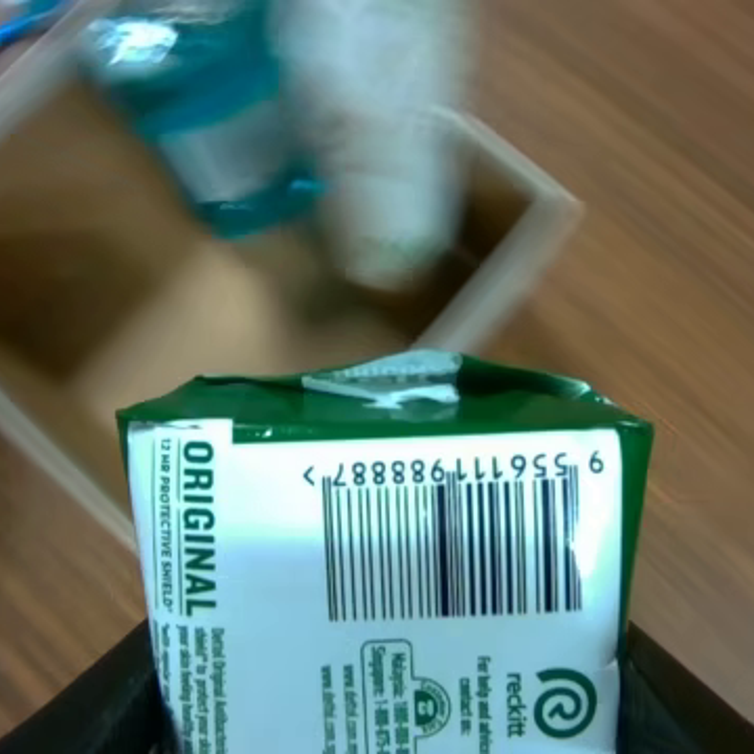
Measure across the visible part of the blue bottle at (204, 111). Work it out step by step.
True size ≈ 5.4 cm
Edges: (137, 131), (280, 89)
Apparent size = √((280 − 137)² + (131 − 89)²) = 149 px
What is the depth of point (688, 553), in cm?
31.7
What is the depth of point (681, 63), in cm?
36.7
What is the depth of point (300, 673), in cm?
6.6
